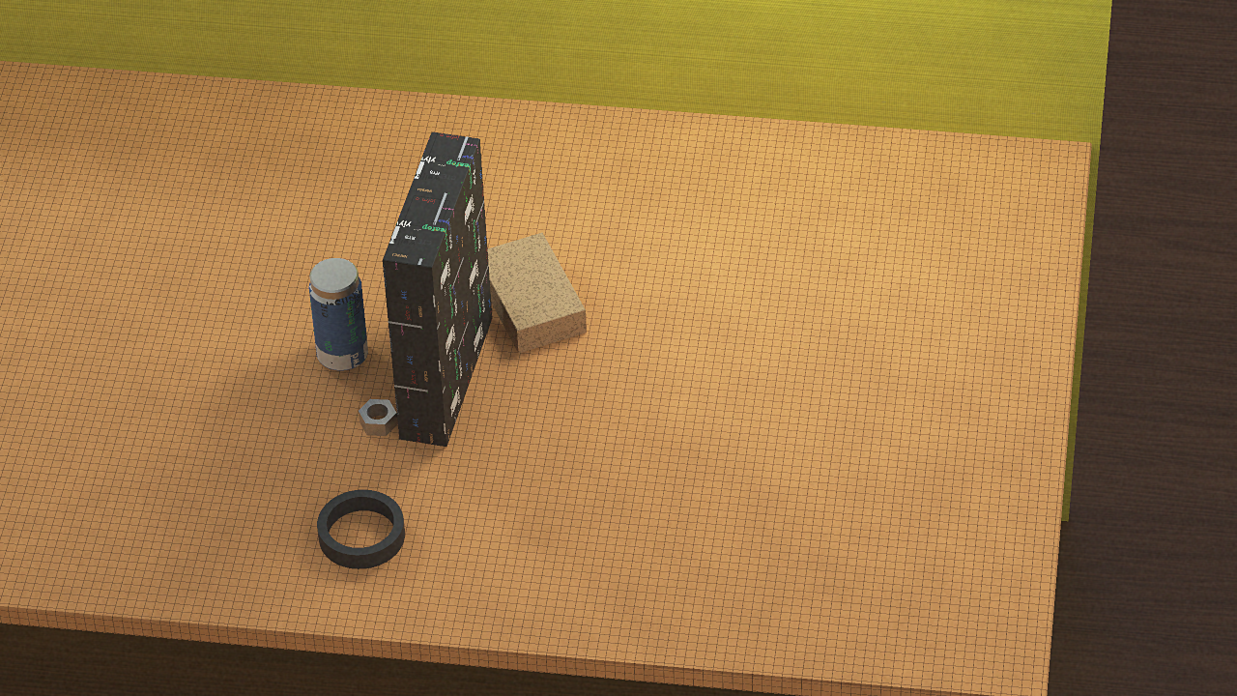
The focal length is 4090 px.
> please estimate depth for the box at (533, 294)
Tell me briefly.
I'd say 481 cm.
> please estimate depth for point (113, 598)
Tell me briefly.
I'd say 456 cm.
> please estimate depth for point (371, 229)
Tell me briefly.
I'd say 495 cm.
> please estimate depth for the jar at (338, 314)
Tell me briefly.
I'd say 472 cm.
